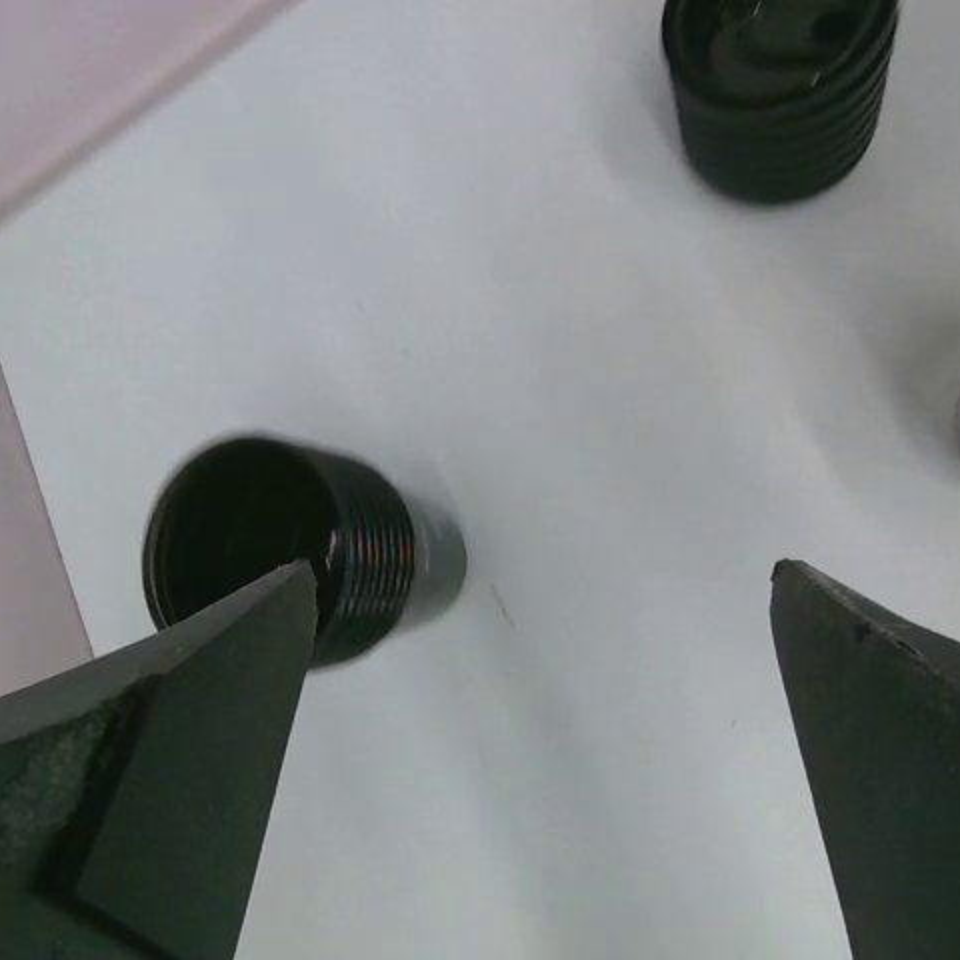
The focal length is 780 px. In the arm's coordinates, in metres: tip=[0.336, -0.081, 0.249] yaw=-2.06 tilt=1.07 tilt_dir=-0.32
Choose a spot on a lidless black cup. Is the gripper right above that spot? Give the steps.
Lidless black cup: at (779, 81)
Going straight down, the gripper lands at: (692, 601)
Gap right in the image ≈ 0.053 m
Gap up in the image ≈ 0.199 m
Image right, in the arm's axes = (cos(yaw), sin(yaw)) = (cos(-2.06), sin(-2.06)) = (-0.470, -0.883)
Image up, in the arm's axes = (-sin(yaw), cos(yaw)) = (0.883, -0.470)
Move = gap right * image right + gap up * image up = 0.053 * (-0.470, -0.883) + 0.199 * (0.883, -0.470) = (0.151, -0.140) m
Goal = tip + move = (0.336, -0.081) + (0.151, -0.140) = (0.487, -0.221) m
Length of the move = sqrt(0.151^2 + (-0.140)^2) = 0.206 m
Lined up (within 0.02 m)? 0.206 >= 0.02, so no
